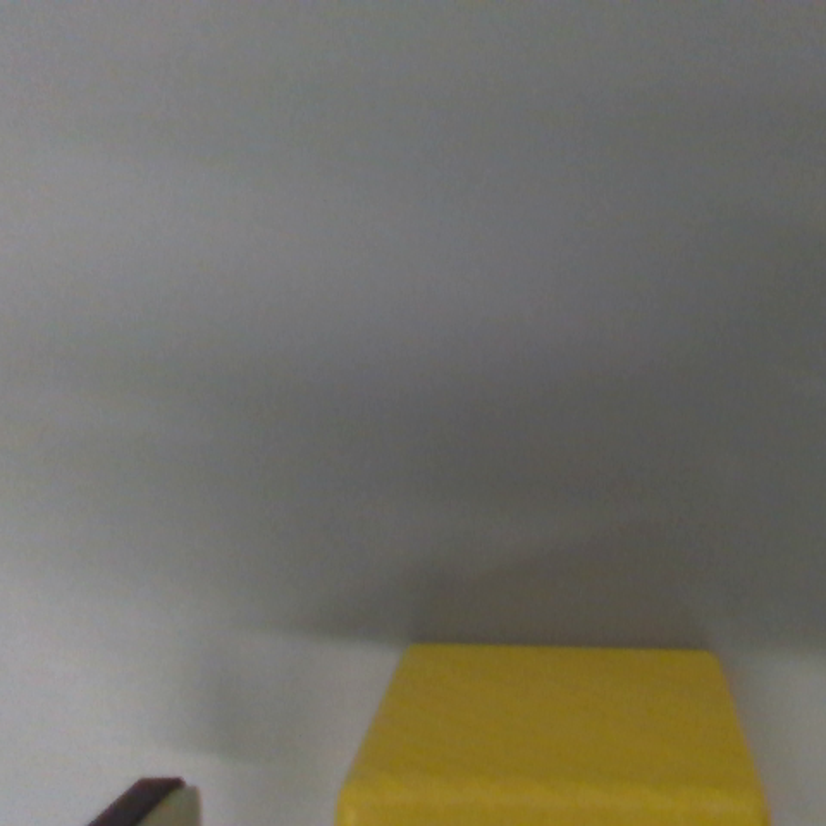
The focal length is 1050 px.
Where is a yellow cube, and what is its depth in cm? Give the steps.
Location: (508, 735)
Edges: (367, 735), (742, 735)
Apparent span = 742 - 367 = 375 px
Actual span ≈ 4.1 cm
Depth = focal length * actual span / apparent span = 1050 * 4.1 / 375 = 11.5 cm
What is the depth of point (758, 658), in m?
0.15
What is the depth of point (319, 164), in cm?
13.7
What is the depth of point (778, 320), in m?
0.14
